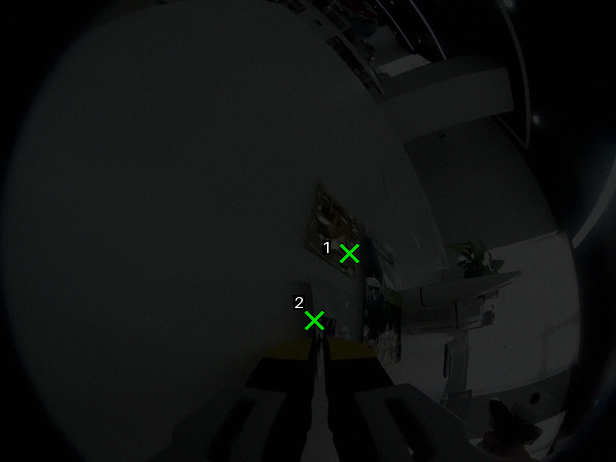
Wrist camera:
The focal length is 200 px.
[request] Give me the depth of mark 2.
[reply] The camera is 12.9 cm from mark 2.
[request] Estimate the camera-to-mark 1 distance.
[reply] That's 17.8 cm.
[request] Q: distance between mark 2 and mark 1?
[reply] Around 7.1 cm, point to point.
